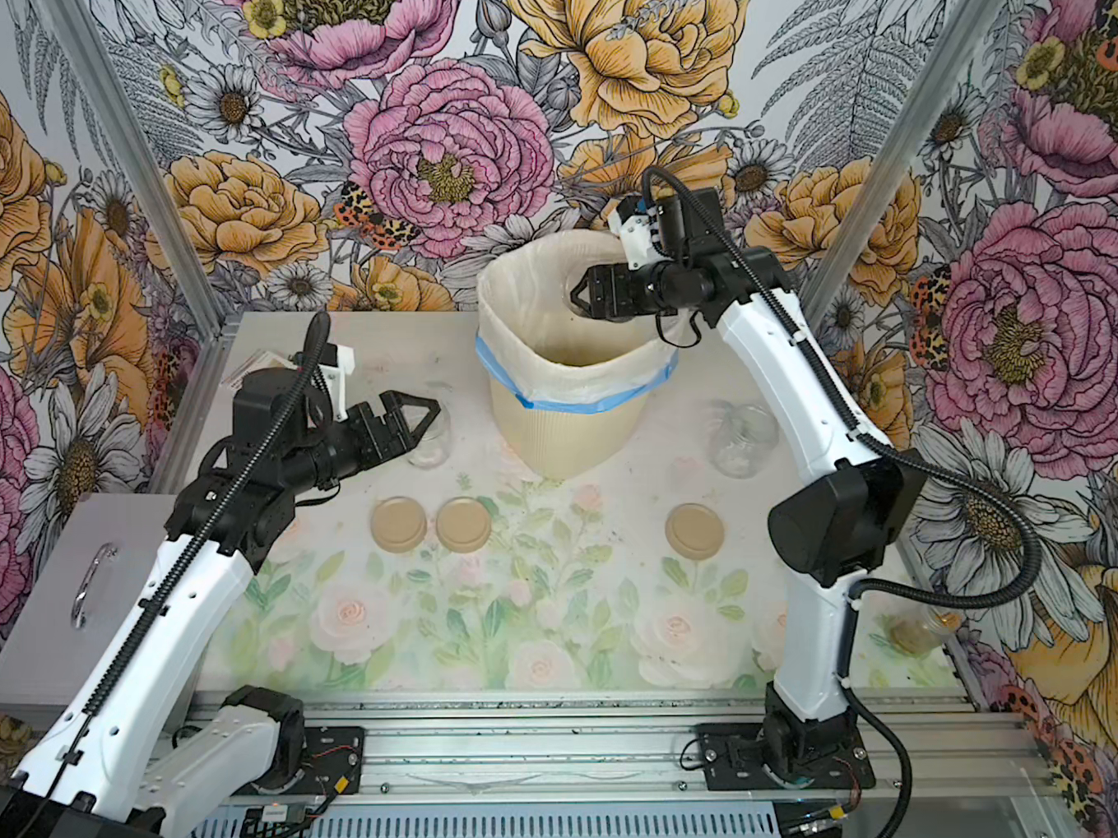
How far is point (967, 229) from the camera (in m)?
0.869
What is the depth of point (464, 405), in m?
1.098
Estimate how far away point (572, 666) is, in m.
0.826
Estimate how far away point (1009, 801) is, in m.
0.734
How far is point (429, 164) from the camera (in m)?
1.022
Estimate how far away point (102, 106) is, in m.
0.907
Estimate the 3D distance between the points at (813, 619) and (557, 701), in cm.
37.0
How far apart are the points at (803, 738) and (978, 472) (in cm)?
46.9
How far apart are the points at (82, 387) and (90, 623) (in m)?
0.335
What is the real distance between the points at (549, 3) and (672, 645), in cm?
88.5
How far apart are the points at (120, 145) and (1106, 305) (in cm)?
129.0
